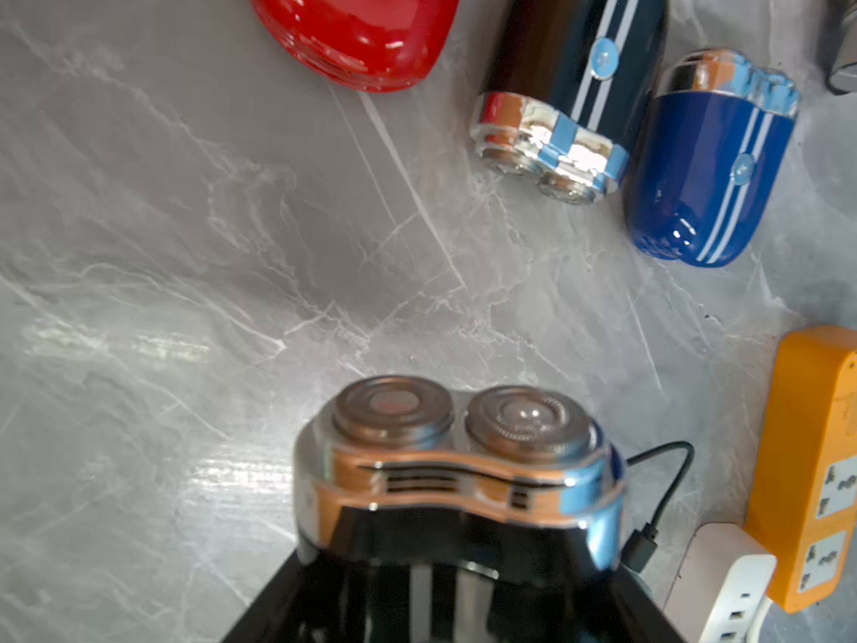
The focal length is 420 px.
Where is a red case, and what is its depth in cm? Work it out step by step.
Location: (355, 16)
Edge pixels: (264, 26), (452, 26)
Size in pixels = 452 - 264 = 188 px
Physical size ≈ 4.9 cm
Distance from the camera = focal length × physical size / size in pixels = 420 × 4.9 / 188 = 10.9 cm
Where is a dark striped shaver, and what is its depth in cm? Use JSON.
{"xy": [573, 79], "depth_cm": 12.3}
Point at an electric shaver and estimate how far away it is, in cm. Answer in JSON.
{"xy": [456, 472], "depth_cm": 5.9}
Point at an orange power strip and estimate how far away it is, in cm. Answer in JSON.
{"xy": [824, 466], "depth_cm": 22.3}
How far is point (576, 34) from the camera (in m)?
0.121
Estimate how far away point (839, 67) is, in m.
0.174
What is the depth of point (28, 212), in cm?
11.5
